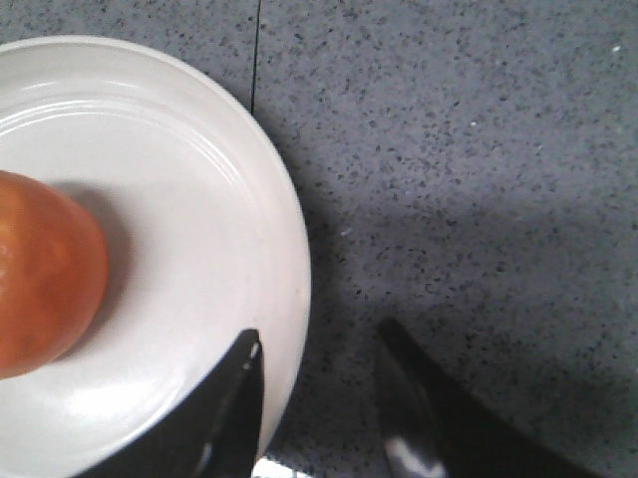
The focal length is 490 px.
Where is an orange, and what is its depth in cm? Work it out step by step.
Pixel: (54, 268)
Opposite edges: (53, 189), (53, 358)
Apparent size = 358 - 189 = 169 px
Physical size ≈ 5.8 cm
Depth = focal length · physical size / apparent size = 490 · 5.8 / 169 = 16.8 cm
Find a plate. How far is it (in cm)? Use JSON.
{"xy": [112, 121], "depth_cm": 21.4}
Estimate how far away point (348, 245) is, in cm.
20.1
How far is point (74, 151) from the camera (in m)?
0.21
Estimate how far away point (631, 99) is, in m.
0.21
